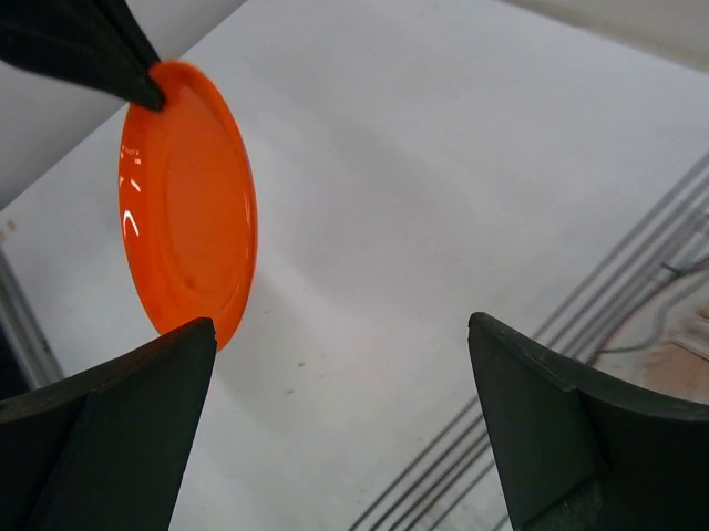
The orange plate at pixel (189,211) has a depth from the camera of 23.6 centimeters.
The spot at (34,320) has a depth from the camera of 53.6 centimeters.
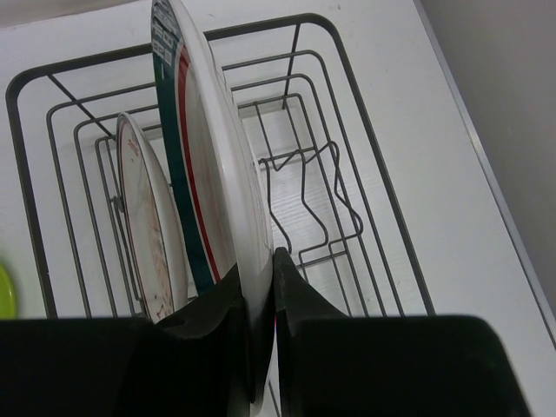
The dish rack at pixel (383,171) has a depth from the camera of 26.5 centimeters.
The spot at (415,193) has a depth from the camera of 37.3 centimeters.
